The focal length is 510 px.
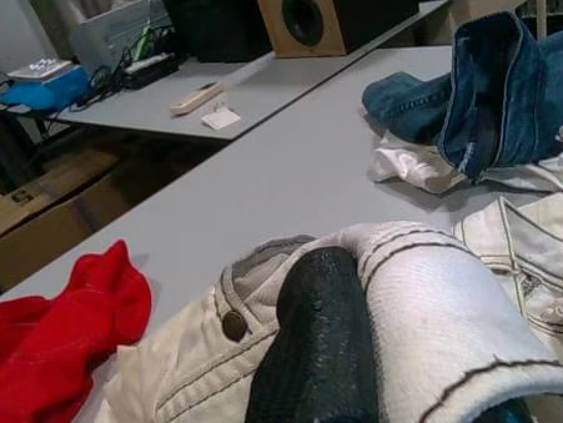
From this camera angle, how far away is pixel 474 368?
2.20 inches

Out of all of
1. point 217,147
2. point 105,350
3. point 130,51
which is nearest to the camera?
point 105,350

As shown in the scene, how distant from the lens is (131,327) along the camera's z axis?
0.485 meters

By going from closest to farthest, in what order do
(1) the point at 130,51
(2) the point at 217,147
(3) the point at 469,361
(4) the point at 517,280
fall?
1. (3) the point at 469,361
2. (4) the point at 517,280
3. (2) the point at 217,147
4. (1) the point at 130,51

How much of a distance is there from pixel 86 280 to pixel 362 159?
0.347 metres

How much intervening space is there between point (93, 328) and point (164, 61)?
1.091m

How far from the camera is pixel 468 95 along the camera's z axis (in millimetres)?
481

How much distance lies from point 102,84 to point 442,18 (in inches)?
36.39

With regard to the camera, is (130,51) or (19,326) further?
(130,51)

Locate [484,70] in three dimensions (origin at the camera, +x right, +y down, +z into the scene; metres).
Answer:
(0.198, -0.137, 0.487)

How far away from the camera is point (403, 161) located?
0.531 meters

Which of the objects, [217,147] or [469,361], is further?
[217,147]

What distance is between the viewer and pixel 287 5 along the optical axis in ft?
3.566

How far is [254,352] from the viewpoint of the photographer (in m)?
0.112

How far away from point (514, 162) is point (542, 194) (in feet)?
0.131

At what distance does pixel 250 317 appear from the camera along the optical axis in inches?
4.64

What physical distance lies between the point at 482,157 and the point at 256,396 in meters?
0.442

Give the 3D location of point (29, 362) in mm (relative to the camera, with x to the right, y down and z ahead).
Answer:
(-208, 126, 431)

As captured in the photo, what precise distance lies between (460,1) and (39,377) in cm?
120.5

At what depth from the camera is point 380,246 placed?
0.085 metres

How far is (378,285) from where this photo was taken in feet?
0.252

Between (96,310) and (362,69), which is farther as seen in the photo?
(362,69)

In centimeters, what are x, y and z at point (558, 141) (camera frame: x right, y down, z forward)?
(26.3, -6.7, 46.7)
